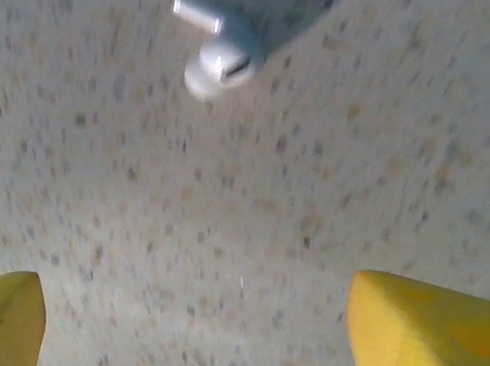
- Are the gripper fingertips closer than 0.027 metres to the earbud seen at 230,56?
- nope
